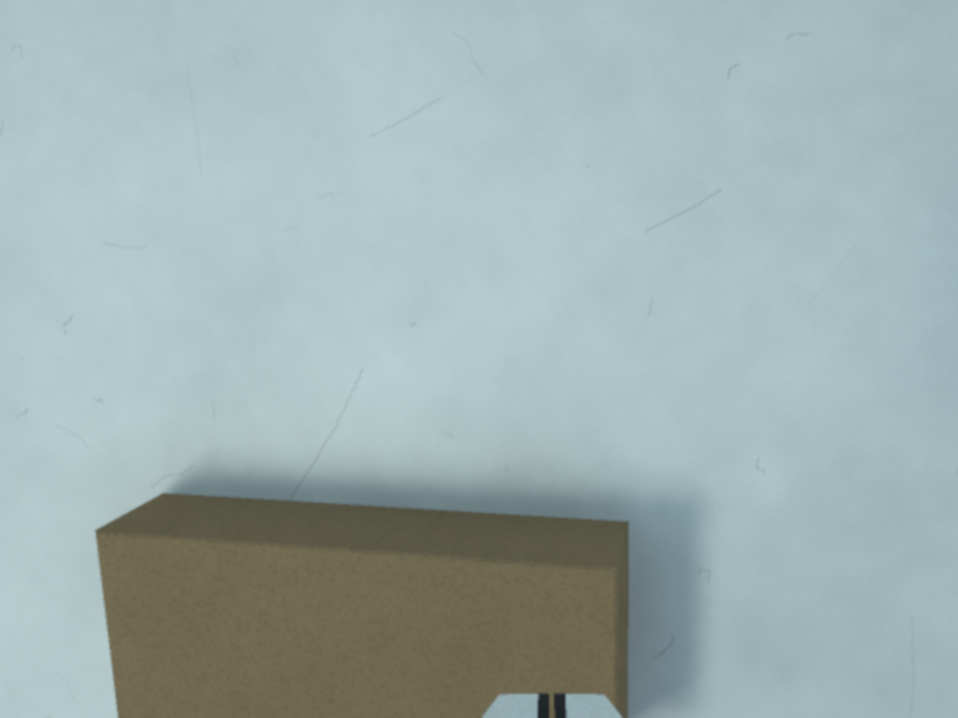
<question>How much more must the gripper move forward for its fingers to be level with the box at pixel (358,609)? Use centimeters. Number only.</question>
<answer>9</answer>
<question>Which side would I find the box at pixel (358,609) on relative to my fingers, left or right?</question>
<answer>left</answer>
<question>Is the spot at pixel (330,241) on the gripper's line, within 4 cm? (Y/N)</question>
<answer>N</answer>
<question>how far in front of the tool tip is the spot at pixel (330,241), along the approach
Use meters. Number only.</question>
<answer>0.15</answer>
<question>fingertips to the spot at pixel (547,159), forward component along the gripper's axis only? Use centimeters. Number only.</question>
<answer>15</answer>
